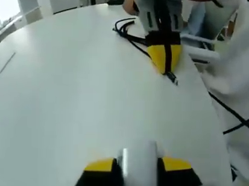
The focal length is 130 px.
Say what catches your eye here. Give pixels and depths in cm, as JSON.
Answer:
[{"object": "white table", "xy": [61, 107], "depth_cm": 17.5}, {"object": "white charger adapter", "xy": [138, 172], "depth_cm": 8.9}]

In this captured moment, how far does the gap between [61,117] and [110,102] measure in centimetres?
7.6

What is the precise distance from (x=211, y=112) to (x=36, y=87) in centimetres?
30.8

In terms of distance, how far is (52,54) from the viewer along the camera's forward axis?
0.915 feet

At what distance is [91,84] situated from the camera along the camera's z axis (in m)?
0.198

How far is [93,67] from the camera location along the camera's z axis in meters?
0.224

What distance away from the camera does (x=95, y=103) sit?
0.574 feet

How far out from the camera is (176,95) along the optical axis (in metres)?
0.174

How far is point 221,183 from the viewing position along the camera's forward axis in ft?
0.287

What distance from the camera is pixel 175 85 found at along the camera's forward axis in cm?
18.6

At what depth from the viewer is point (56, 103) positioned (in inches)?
7.08

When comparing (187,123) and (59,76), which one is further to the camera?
(59,76)

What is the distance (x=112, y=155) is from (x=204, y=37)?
3.081ft

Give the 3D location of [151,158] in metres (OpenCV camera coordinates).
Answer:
(0.023, 0.056, 0.098)

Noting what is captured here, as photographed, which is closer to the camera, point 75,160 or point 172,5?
point 75,160

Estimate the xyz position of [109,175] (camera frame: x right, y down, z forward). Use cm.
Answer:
(-1.2, 5.6, 7.3)

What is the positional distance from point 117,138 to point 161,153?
0.177 ft

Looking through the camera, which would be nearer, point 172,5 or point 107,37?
point 172,5
